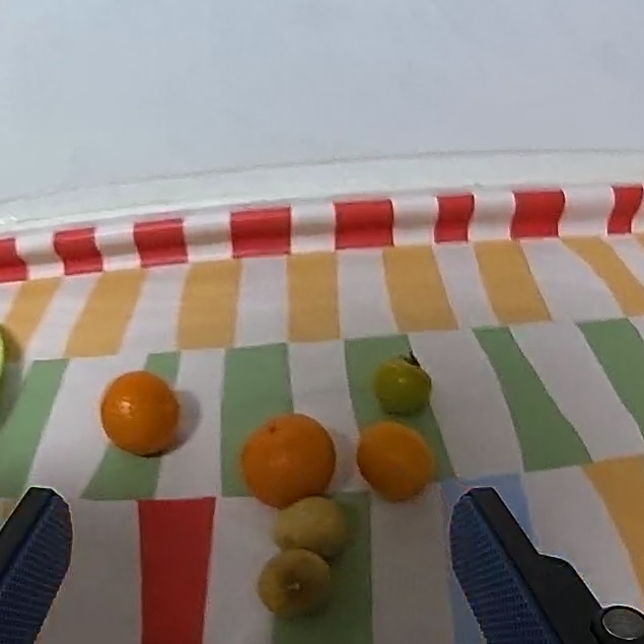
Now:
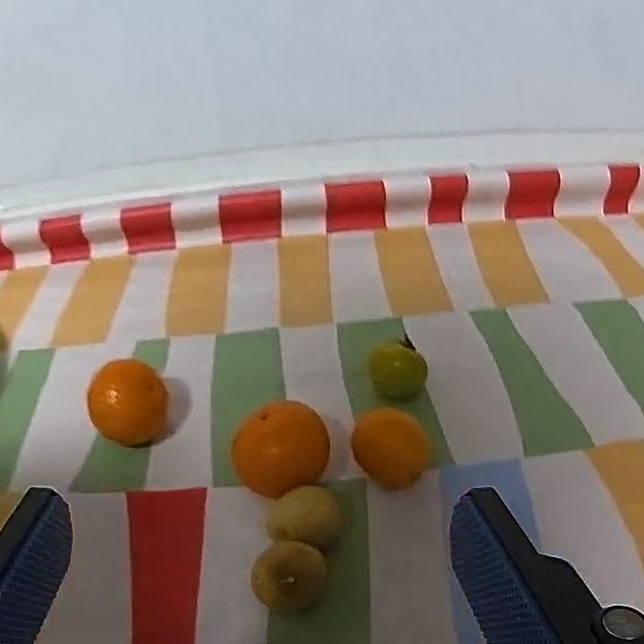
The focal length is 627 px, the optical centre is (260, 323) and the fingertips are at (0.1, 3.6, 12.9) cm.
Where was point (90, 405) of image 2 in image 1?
[103, 415]
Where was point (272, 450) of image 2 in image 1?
[279, 462]
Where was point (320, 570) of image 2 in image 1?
[325, 578]
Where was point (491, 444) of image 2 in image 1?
[492, 459]
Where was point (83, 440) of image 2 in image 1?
[96, 449]
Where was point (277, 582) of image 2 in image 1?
[283, 589]
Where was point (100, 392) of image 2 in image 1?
[114, 404]
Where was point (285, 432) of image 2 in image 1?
[292, 444]
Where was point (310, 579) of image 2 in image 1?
[315, 586]
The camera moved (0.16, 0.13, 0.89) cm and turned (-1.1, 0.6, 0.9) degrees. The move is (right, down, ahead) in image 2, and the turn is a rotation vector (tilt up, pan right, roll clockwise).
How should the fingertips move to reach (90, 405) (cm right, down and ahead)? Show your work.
Same point in image 1: (103, 415)
Lens distortion: small
Corrected for the turn = (103, 415) rotated by (1.1, -0.6, -0.9) degrees = (98, 405)
Disparity in x = 98 - 90 = 8 px, too small to triangulate
Depth by eye ≈ 28.6 cm
Right of the camera ≈ -8.0 cm
Down from the camera ≈ 3.9 cm
Offset = (right, down, depth) - fingertips = (-8.0, 3.9, 28.6) - (0.1, 3.6, 12.9) = (-8.1, 0.3, 15.7) cm
Between the fingers? no
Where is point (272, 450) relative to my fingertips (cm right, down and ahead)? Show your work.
Same point in image 1: (279, 462)
Lens distortion: small
Corrected for the turn = (279, 462) rotated by (1.1, -0.6, -0.9) degrees = (274, 449)
Disparity in x = 274 - 272 = 2 px, too small to triangulate
Depth by eye ≈ 24.7 cm
Right of the camera = (x - centre x) · depth / focal length = (272 - 260) · 24.7 / 627 = 0.5 cm
Down from the camera = (y - centre y) · depth / focal length = (450 - 323) · 24.7 / 627 = 5.0 cm
Offset = (right, down, depth) - fingertips = (0.5, 5.0, 24.7) - (0.1, 3.6, 12.9) = (0.4, 1.4, 11.8) cm
Between the fingers? no
